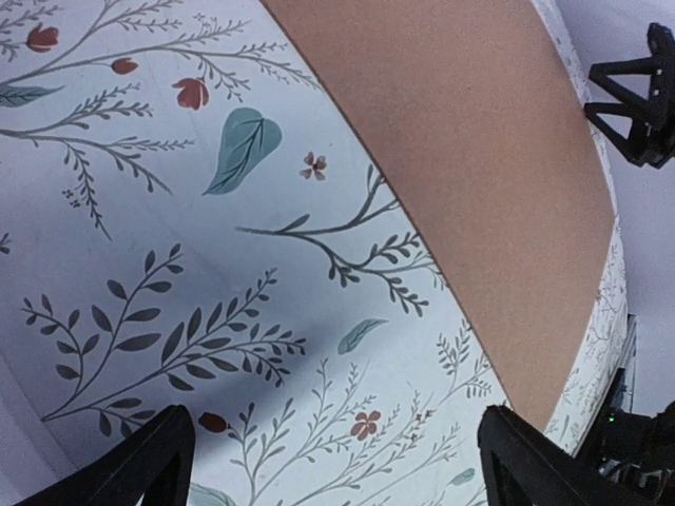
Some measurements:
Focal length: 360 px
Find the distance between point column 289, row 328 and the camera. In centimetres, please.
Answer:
11.7 centimetres
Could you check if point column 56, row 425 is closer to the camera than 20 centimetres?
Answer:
yes
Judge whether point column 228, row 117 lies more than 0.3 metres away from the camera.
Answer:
no
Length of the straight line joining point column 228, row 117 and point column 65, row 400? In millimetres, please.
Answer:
100 millimetres
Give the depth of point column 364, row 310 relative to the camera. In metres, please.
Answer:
0.133 metres
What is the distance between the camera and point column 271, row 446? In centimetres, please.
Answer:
11.0 centimetres
